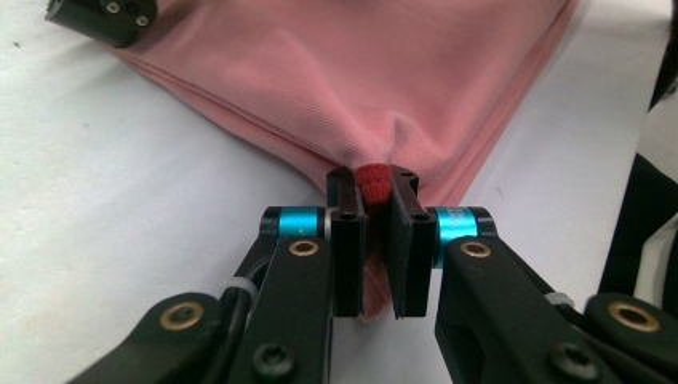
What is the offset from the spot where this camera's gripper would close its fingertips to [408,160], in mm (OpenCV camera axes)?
(13, -18, -1)

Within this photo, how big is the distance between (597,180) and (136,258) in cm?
18.0

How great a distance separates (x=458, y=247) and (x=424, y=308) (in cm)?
2.0

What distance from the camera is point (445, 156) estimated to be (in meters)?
0.120

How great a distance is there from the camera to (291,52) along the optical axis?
12.1cm

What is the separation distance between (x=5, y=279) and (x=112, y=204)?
0.031 m

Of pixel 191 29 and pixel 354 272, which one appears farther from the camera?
pixel 191 29

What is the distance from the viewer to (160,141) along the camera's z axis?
0.395 feet

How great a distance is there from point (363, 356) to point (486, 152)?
0.312 ft

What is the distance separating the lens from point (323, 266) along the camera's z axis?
67mm

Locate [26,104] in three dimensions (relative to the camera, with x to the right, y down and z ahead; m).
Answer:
(-0.107, -0.030, 0.118)

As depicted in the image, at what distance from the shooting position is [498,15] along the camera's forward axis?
0.568 ft

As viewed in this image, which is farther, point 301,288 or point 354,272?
point 354,272

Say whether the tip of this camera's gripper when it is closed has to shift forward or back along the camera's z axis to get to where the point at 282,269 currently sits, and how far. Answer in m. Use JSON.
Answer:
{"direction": "back", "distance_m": 0.048}

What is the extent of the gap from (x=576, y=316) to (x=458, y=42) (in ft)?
0.469

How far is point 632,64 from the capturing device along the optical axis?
0.204 m

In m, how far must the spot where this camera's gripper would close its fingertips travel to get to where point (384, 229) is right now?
0.017

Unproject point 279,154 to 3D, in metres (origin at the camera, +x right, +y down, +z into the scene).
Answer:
(-0.020, -0.012, 0.113)

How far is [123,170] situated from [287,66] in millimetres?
64

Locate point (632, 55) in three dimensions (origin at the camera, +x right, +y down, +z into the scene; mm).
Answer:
(178, -83, 209)

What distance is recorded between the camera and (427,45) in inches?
6.52

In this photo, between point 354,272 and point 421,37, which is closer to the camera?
point 354,272

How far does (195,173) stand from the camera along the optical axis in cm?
11.7

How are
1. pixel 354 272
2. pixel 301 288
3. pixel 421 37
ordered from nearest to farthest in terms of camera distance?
pixel 301 288 < pixel 354 272 < pixel 421 37

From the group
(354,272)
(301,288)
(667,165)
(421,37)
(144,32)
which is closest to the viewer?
(301,288)

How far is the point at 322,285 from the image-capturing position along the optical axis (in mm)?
62

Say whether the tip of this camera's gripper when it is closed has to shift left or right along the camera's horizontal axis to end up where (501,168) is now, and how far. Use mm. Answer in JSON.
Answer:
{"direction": "right", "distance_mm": 58}
